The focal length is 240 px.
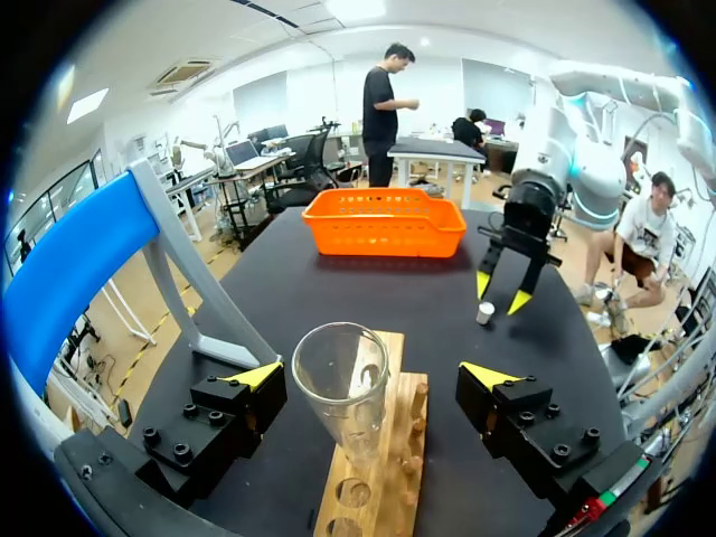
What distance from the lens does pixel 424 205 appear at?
497 millimetres

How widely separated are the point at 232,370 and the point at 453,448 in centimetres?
28.1

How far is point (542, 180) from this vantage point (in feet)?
0.78

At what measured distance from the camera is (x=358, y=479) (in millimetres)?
152

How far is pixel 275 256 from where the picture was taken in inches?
18.39

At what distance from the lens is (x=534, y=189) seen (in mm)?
223

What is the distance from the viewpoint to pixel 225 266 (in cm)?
185.7

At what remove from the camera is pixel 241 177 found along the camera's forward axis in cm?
149.0

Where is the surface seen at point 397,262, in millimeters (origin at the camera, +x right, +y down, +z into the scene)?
(52, -32, 428)

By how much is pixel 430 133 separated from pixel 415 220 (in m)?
2.46

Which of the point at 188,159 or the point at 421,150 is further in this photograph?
the point at 188,159

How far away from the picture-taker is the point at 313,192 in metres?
1.57

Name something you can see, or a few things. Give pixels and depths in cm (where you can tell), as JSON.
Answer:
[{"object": "test tube", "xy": [342, 374]}, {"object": "wooden rack", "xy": [397, 435], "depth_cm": 18.8}]

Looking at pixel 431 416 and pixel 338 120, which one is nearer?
pixel 431 416

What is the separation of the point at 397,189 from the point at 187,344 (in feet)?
1.66

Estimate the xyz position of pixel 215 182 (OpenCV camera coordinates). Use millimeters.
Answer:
(-1262, -796, 1531)

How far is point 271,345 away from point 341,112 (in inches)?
205.71

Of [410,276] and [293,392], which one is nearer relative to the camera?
[293,392]
